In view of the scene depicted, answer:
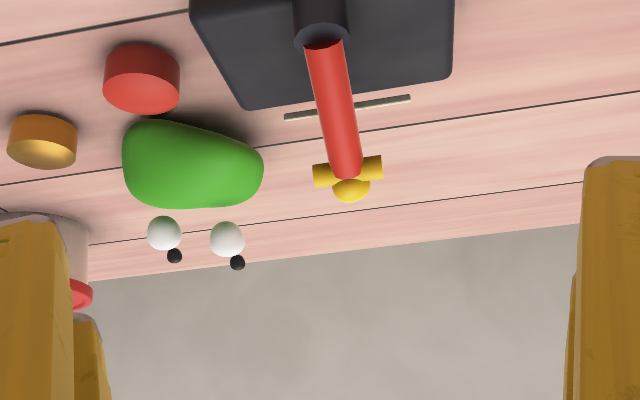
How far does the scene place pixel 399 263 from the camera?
7.557ft

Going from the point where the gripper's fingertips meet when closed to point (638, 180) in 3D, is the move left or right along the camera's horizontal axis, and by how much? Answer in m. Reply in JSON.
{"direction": "right", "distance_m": 0.064}

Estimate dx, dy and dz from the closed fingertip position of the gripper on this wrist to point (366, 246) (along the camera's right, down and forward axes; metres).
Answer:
(0.045, 0.031, 0.429)

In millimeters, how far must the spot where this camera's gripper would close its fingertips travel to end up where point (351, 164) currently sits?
86

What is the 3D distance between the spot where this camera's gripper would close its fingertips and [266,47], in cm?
11.6

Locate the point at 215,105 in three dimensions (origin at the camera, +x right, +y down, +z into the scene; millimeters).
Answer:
(-59, -54, 329)

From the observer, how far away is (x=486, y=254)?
7.398 feet

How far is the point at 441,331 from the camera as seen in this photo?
2174mm

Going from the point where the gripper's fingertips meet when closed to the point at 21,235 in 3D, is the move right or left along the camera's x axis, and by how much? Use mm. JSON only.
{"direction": "left", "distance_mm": 67}

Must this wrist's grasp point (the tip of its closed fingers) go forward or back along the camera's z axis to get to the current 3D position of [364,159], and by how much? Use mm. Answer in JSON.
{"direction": "forward", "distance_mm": 86}

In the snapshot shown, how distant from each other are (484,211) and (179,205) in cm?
27.9

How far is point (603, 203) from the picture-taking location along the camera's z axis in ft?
0.38

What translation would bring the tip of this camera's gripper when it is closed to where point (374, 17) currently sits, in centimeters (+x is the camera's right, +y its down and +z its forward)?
(2.0, -8.4, 7.3)

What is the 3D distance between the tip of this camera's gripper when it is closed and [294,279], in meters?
2.23

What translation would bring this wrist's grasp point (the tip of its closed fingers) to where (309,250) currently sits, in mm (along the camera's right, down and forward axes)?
(-11, 35, 429)

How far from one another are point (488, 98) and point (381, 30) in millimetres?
137

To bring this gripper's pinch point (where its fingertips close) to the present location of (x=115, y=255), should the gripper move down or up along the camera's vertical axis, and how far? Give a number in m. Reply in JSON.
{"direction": "down", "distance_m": 0.038}

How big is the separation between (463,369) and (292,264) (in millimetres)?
777

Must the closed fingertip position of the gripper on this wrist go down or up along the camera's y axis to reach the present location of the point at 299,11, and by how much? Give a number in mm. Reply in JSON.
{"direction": "up", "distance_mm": 81}

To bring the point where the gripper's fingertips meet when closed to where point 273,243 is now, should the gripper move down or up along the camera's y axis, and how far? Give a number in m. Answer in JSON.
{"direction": "down", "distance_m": 0.026}
